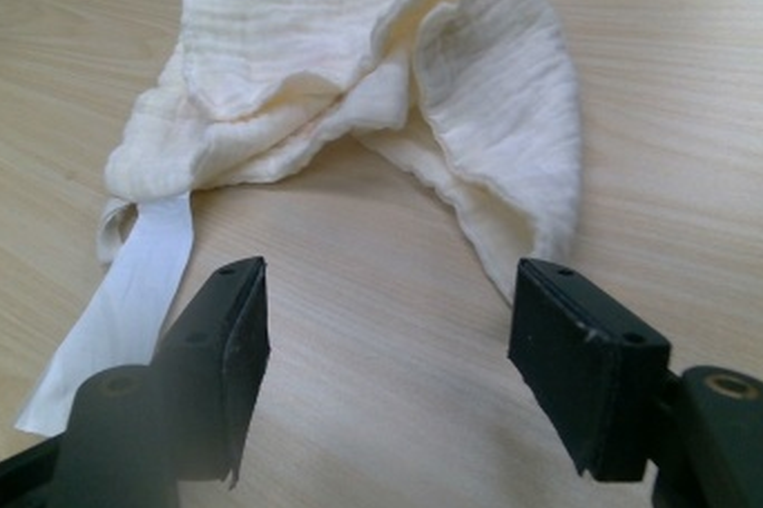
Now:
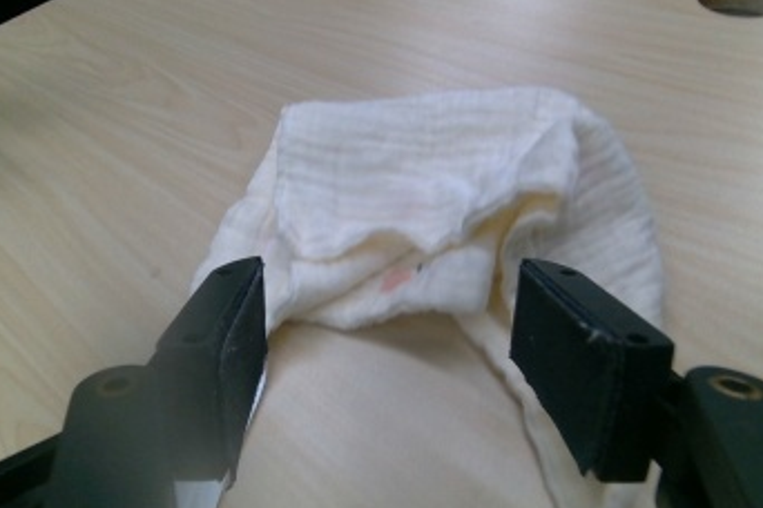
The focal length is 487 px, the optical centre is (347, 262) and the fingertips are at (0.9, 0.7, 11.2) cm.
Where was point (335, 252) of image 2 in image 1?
[251, 107]
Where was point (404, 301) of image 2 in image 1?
[324, 130]
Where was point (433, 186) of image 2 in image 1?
[345, 38]
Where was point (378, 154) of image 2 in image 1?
[285, 16]
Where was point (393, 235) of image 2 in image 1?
[306, 77]
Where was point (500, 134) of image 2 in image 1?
out of view
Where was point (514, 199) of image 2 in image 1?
out of view
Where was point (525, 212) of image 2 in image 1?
[429, 9]
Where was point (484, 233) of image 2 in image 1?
[395, 46]
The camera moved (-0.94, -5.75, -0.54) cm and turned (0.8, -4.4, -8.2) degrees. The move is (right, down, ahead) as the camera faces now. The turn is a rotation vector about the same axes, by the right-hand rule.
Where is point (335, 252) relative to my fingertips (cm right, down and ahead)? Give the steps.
Match in image 1: (251, 107)
Lens distortion: small
Corrected for the turn = (251, 107) rotated by (-0.8, 4.4, 8.2) degrees = (312, 107)
Shift in y = 107 - 252 = -145 px
Pixels from centre = 107 - 262 = -155 px
Depth = (focal length × move down - pixels from centre × move ahead) / shift = (487 × (-5.75) - (-155) × (-0.54)) / (-145) = (-2800.25 - 83.7) / (-145) = -2883.95 / (-145) = 19.9 cm
Right of the camera = (x - centre x) × depth / focal length = (335 - 347) × 19.9 / 487 = -0.5 cm
Down from the camera = (y - centre y) × depth / focal length = (252 - 262) × 19.9 / 487 = -0.4 cm
From the fingertips = (right, down, depth) - fingertips = (-0.5, -0.4, 19.9) - (0.9, 0.7, 11.2) = (-1.4, -1.1, 8.7) cm
Between the fingers? no
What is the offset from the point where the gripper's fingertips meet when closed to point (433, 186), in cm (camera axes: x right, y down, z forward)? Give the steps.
Match in image 1: (345, 38)
Lens distortion: small
Corrected for the turn = (345, 38) rotated by (-0.8, 4.4, 8.2) degrees = (414, 50)
Shift in y = 50 - 186 = -136 px
Pixels from centre = 50 - 262 = -212 px
Depth = (focal length × move down - pixels from centre × move ahead) / shift = (487 × (-5.75) - (-212) × (-0.54)) / (-136) = (-2800.25 - 114.48) / (-136) = -2914.73 / (-136) = 21.4 cm
Right of the camera = (x - centre x) × depth / focal length = (433 - 347) × 21.4 / 487 = 3.8 cm
Down from the camera = (y - centre y) × depth / focal length = (186 - 262) × 21.4 / 487 = -3.3 cm
From the fingertips = (right, down, depth) - fingertips = (3.8, -3.3, 21.4) - (0.9, 0.7, 11.2) = (2.9, -4.0, 10.2) cm
Between the fingers? no
